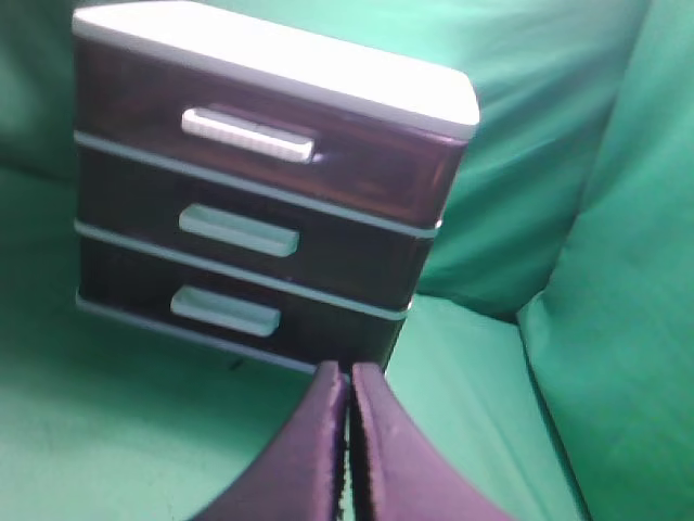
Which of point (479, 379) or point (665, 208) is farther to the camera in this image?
point (479, 379)

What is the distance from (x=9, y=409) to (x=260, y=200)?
0.26m

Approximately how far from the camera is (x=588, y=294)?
0.62m

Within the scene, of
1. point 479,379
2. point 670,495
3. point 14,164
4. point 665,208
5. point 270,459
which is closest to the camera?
point 270,459

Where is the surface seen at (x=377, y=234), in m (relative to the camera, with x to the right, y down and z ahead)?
(0.025, -0.005, 0.466)

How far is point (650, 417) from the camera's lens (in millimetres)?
459

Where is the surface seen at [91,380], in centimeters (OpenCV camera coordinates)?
(-23.1, 12.5, 48.0)

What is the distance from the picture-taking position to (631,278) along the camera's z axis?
1.771ft

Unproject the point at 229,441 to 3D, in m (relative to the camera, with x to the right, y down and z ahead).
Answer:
(-0.103, 0.172, 0.460)

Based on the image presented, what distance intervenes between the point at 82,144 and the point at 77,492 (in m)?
0.28

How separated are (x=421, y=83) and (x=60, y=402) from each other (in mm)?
424

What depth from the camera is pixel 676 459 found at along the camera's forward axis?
1.381 ft

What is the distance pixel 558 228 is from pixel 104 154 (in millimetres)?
549

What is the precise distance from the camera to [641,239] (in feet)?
1.77

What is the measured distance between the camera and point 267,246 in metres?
0.47

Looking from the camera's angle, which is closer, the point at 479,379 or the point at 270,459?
the point at 270,459

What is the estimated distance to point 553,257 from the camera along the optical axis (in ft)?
2.39

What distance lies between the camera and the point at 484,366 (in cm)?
63.2

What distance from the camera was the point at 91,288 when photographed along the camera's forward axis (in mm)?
541

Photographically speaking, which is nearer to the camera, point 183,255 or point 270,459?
point 270,459

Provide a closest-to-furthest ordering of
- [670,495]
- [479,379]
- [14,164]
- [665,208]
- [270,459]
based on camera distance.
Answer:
[270,459], [670,495], [665,208], [479,379], [14,164]

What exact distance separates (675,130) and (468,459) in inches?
14.84

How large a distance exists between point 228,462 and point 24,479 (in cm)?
14.7
